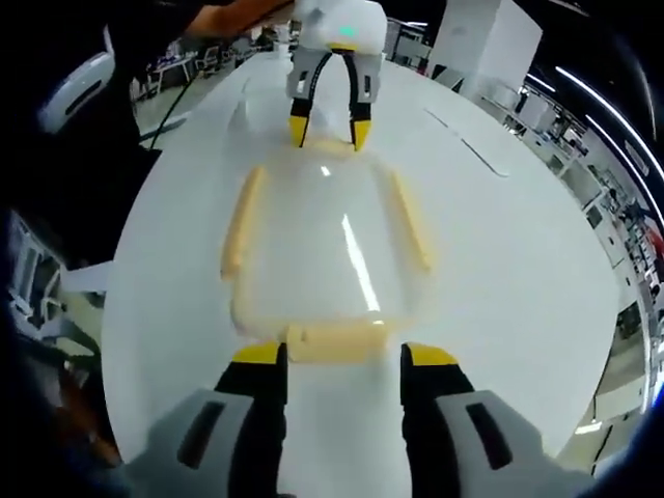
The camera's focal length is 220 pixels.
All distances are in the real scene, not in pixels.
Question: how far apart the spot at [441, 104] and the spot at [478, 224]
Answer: 62.5cm or so.

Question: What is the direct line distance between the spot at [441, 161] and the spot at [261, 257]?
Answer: 29.6cm

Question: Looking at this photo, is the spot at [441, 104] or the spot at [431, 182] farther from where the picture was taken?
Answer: The spot at [441, 104], it's more distant.

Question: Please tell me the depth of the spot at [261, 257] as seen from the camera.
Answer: Somewhere near 16.0cm.

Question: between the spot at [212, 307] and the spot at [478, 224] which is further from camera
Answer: I'd go with the spot at [478, 224].

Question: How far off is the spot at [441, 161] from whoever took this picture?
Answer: It's about 29.9cm away.

